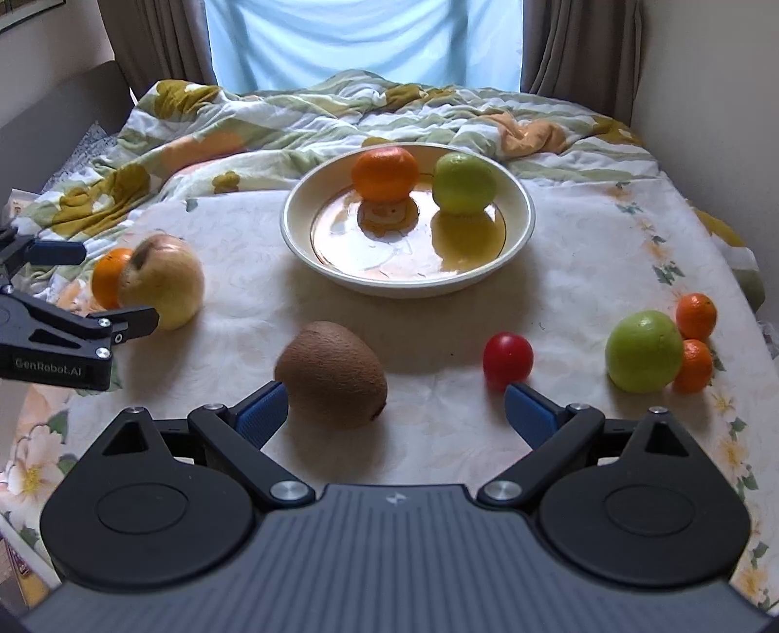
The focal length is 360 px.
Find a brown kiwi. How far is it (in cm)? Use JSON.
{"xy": [331, 374], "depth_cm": 16.9}
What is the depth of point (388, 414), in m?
0.190
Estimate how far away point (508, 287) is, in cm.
24.6
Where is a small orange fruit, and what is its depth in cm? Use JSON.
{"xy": [385, 174], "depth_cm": 28.3}
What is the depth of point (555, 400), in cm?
18.8
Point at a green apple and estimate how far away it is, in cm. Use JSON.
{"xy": [463, 181], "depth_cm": 26.1}
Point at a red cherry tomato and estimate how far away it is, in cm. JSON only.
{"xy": [507, 361], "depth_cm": 18.5}
